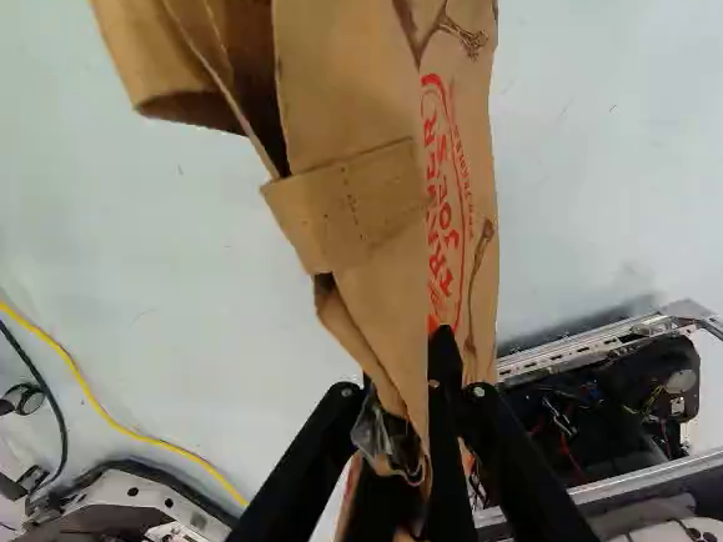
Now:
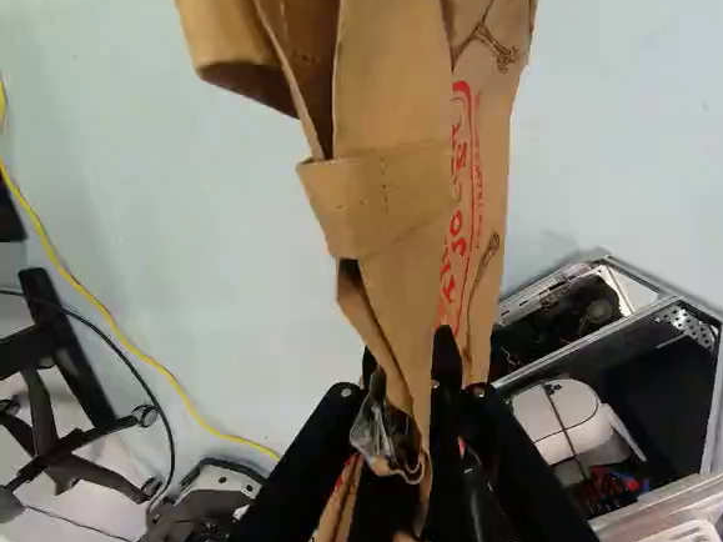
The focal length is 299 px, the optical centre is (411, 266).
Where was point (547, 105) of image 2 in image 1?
[695, 103]
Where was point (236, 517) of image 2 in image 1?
[149, 537]
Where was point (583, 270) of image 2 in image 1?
[666, 326]
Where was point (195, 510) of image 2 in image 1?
[91, 523]
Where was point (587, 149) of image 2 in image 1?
[714, 175]
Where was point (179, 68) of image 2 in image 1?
out of view
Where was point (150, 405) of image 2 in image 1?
[34, 385]
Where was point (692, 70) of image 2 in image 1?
out of view
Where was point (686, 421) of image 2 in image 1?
out of view
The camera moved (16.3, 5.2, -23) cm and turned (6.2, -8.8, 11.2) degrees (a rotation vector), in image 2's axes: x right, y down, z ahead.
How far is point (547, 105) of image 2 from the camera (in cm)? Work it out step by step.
Match in image 1: (695, 103)
Lens distortion: too large to triangulate
Estimated depth: about 64.6 cm
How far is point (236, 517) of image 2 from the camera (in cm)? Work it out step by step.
Match in image 1: (149, 537)
Lens distortion: too large to triangulate
Estimated depth: about 94.5 cm
